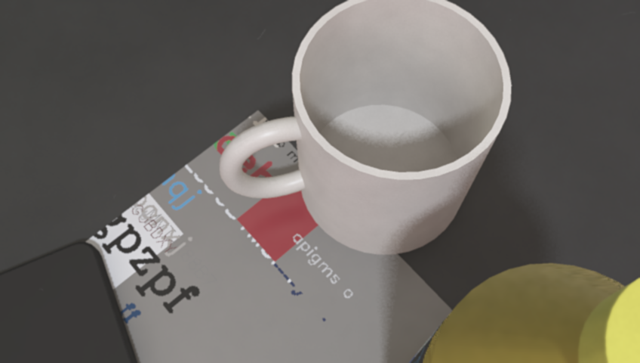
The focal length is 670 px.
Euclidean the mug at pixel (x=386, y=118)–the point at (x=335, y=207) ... 8 centimetres.
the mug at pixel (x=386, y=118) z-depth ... 37 centimetres.
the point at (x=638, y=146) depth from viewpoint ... 36 centimetres.
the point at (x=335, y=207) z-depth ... 30 centimetres.
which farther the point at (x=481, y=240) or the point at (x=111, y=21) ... The point at (x=111, y=21).
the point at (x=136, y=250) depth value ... 34 centimetres.
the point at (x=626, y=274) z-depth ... 34 centimetres.
